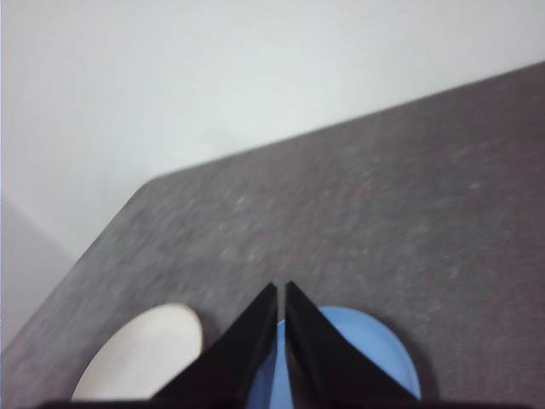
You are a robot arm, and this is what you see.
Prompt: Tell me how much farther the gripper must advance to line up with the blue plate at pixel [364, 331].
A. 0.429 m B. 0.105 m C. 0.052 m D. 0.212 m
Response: D

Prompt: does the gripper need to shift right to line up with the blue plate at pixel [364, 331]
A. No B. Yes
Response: B

